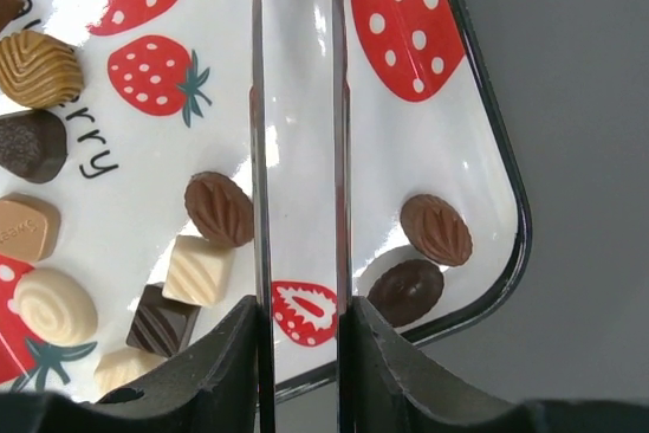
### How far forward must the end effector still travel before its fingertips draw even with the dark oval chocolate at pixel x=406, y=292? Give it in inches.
1.2 in

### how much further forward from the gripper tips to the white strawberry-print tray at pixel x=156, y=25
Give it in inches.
4.3 in

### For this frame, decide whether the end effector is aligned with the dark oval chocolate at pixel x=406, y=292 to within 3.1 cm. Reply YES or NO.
NO

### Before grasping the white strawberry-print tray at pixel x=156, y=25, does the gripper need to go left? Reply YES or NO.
YES

